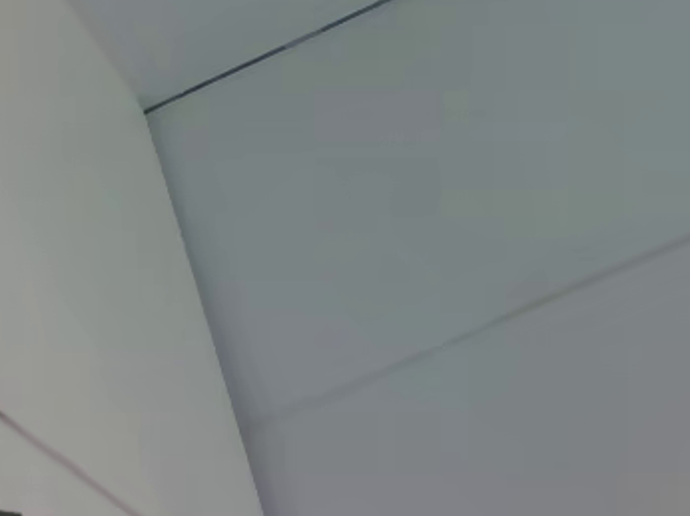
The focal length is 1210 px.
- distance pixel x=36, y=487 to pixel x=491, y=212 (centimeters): 61.0
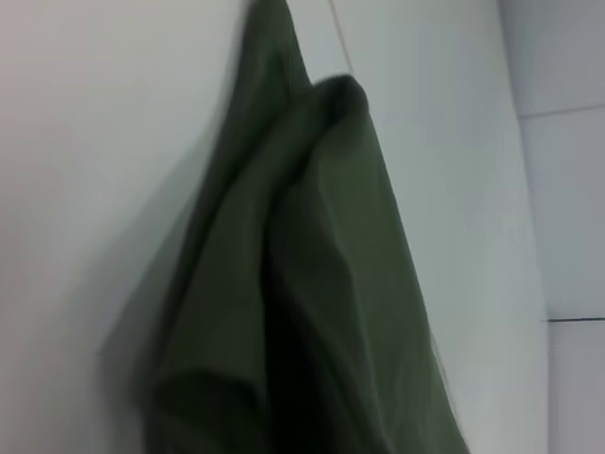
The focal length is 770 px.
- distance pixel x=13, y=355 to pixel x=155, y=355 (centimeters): 5.1
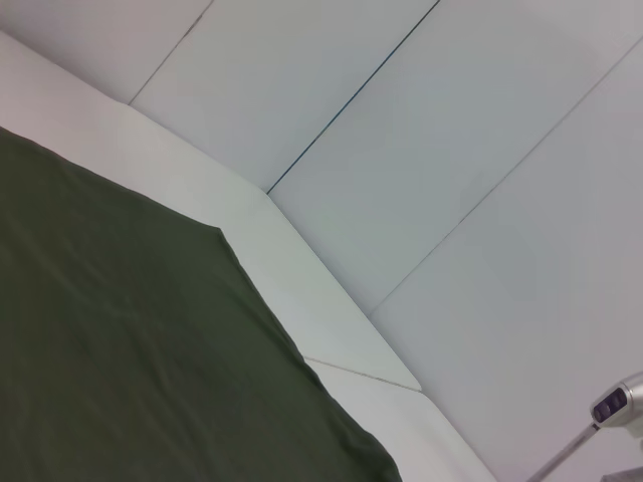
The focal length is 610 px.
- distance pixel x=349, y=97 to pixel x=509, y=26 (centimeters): 33.1
